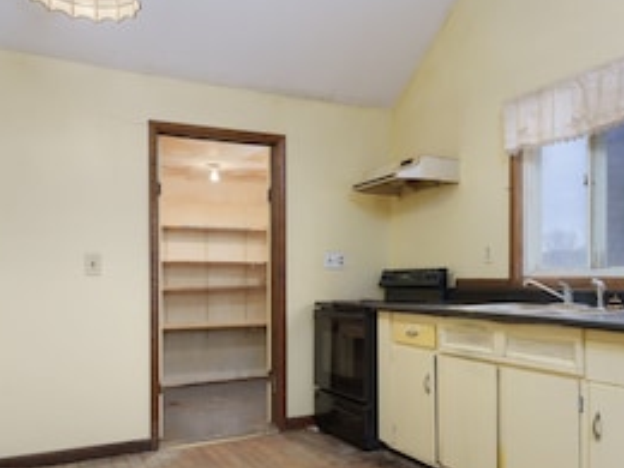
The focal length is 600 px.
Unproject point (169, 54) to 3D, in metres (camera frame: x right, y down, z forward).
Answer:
(-0.80, -1.06, 3.85)

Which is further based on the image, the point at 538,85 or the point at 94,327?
the point at 94,327

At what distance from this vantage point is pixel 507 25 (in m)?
3.40

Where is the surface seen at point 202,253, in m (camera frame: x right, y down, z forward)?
(-1.03, 0.22, 6.32)

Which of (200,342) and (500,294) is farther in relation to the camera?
(200,342)

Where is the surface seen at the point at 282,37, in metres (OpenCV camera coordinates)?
(-0.14, -1.19, 3.86)

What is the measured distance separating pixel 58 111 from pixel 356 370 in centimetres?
230

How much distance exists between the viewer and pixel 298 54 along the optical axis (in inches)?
157

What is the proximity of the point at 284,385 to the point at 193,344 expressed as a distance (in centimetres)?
234

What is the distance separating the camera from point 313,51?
399 centimetres

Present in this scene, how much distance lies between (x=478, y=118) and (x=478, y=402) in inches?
69.9

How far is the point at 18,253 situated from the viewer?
11.9 feet

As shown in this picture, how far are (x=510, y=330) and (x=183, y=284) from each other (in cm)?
422

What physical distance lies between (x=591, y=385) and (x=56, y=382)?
293 centimetres

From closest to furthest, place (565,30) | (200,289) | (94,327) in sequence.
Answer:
(565,30) → (94,327) → (200,289)

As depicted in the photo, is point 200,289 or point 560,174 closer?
point 560,174

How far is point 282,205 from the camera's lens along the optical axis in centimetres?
425

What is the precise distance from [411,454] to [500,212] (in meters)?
1.48

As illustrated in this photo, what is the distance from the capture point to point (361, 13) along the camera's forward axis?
3788 mm

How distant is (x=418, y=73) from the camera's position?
4.28m

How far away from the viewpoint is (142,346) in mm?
3821

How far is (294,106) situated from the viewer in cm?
436

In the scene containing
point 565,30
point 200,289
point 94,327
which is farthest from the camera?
point 200,289
